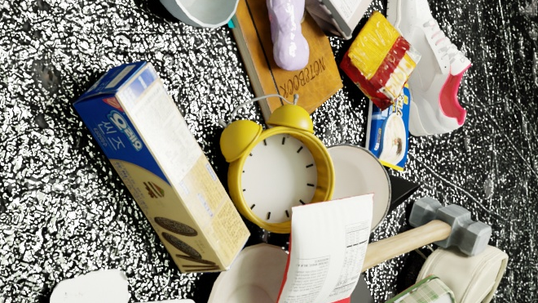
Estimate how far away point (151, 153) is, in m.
0.665
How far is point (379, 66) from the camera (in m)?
1.015
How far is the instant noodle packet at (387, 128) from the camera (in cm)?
107.5
